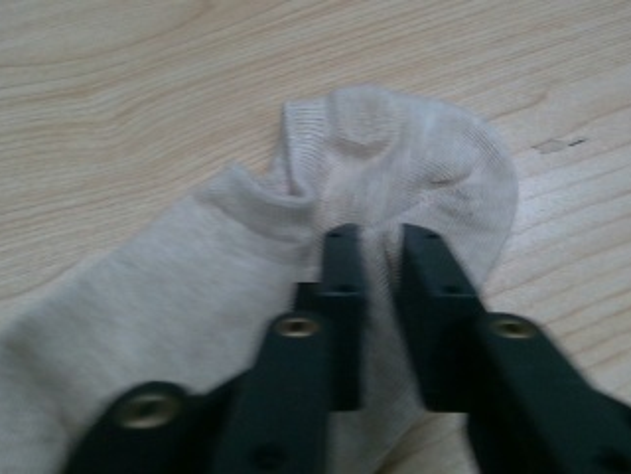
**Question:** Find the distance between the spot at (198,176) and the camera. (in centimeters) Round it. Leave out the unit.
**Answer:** 13

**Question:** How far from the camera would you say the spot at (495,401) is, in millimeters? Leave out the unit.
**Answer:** 58

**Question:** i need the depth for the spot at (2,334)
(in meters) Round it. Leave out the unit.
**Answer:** 0.10

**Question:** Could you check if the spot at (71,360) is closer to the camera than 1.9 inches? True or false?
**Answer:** false

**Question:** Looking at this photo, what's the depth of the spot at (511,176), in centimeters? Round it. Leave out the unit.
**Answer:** 12

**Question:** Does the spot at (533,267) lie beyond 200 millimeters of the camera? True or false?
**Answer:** false

